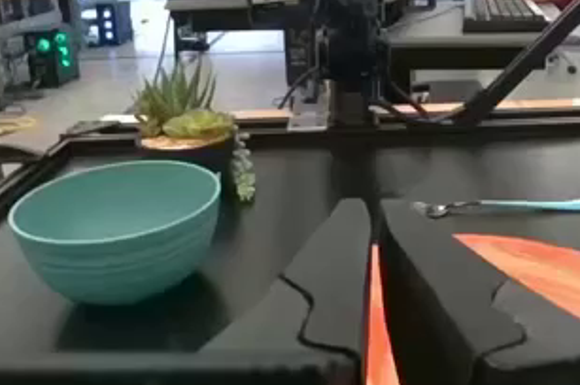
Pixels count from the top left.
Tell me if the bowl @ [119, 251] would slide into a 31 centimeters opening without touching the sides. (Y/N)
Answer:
Y
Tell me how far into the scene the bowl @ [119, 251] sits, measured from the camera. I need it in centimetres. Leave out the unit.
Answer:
39.6
